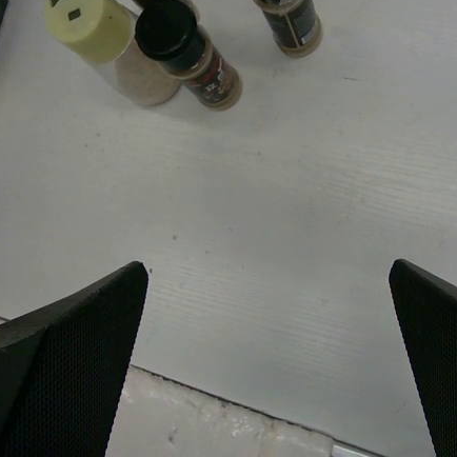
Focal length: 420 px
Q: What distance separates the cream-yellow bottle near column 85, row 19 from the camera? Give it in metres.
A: 0.262m
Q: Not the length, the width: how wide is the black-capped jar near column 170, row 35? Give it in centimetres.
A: 3.6cm
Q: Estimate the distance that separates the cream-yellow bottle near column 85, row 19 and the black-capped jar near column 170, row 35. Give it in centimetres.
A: 6.2cm
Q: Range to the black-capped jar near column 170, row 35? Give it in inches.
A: 9.8in
